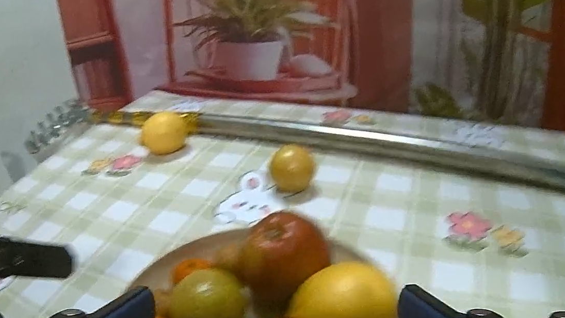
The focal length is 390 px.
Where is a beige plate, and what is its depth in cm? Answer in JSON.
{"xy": [164, 261], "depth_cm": 28.8}
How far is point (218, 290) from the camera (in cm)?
23.1
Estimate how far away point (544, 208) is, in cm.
33.2
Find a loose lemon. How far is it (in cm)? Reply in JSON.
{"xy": [163, 132], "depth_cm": 47.4}
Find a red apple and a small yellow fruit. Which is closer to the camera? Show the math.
Red apple: pixel (284, 253), depth ≈ 24.4 cm
Small yellow fruit: pixel (291, 168), depth ≈ 37.8 cm
Depths: 24.4 < 37.8
Closer: red apple
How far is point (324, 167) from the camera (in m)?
0.43
